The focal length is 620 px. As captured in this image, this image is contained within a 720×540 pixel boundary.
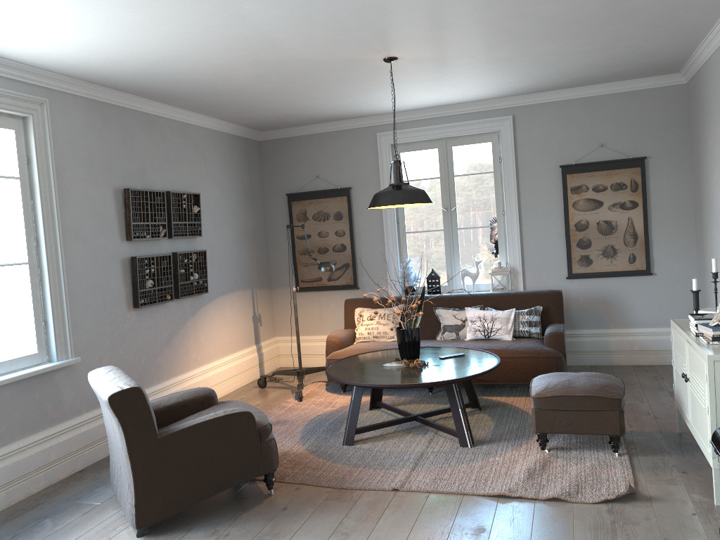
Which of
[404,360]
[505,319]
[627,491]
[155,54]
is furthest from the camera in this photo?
[505,319]

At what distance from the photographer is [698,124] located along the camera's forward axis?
17.9ft

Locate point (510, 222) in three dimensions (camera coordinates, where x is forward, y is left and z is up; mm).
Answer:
(6395, -1547, 445)

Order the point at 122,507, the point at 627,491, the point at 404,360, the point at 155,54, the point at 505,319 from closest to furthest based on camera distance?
the point at 627,491 → the point at 122,507 → the point at 155,54 → the point at 404,360 → the point at 505,319

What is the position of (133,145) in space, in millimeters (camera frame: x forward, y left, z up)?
(5118, 1861, 991)

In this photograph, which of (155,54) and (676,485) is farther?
(155,54)

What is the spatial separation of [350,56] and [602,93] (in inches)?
115

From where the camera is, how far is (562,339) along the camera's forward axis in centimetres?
522

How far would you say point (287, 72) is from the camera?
4697mm

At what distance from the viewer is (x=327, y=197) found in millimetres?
6980

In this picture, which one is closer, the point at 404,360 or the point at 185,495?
the point at 185,495

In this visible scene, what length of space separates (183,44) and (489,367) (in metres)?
2.92

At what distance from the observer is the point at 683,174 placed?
232 inches

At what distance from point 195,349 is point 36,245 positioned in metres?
1.94

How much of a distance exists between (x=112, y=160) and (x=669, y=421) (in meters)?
4.56

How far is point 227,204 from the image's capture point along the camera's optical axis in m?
6.48

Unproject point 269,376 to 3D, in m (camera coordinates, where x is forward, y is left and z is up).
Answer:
(6.24, 0.90, -1.11)

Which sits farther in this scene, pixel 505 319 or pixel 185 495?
pixel 505 319

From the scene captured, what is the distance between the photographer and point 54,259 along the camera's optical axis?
13.9 feet

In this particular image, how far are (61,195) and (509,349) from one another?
12.0 ft

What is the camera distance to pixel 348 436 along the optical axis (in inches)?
172

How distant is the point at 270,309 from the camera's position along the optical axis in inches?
286

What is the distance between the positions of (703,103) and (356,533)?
4.47m
